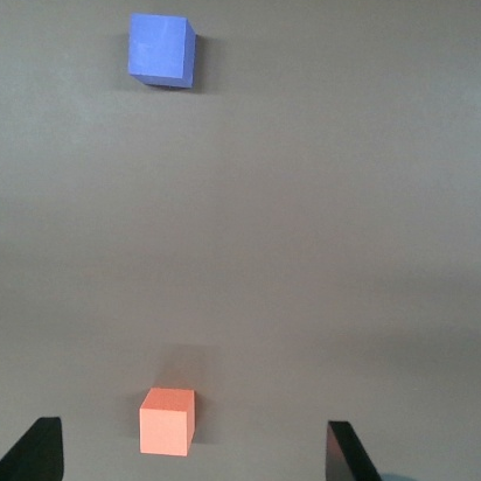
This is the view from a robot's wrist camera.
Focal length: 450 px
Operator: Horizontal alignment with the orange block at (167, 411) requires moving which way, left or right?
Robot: left
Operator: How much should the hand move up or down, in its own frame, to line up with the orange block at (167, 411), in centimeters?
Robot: down by 17.1
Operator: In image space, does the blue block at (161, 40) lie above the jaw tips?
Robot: yes
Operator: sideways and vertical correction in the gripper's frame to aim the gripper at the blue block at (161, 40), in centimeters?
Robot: left by 5.6, up by 25.8
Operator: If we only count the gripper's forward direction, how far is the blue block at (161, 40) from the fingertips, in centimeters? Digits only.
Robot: 34.2
